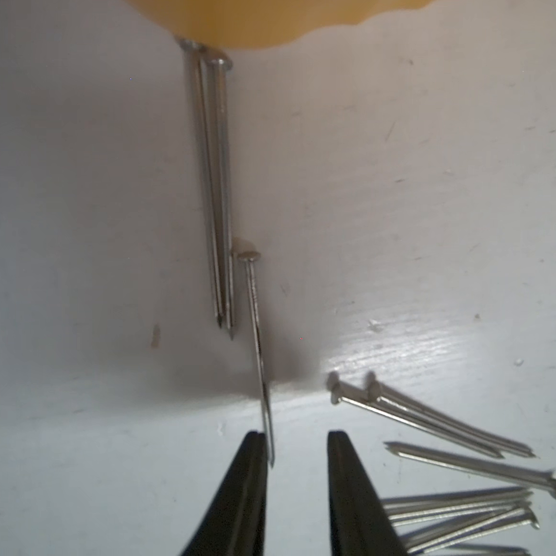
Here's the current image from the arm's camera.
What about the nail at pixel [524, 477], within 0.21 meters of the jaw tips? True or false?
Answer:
True
